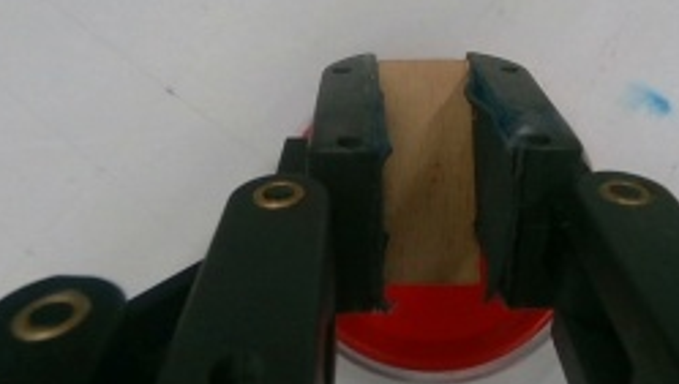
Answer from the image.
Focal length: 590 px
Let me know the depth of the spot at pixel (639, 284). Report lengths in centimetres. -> 6.0
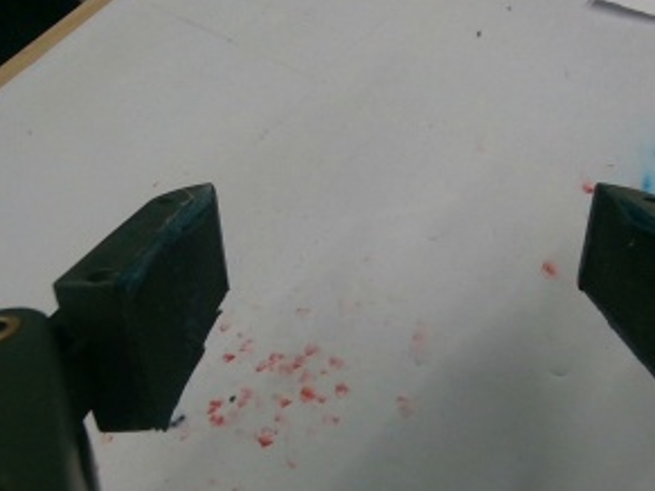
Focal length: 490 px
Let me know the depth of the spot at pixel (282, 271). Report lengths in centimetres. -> 16.8
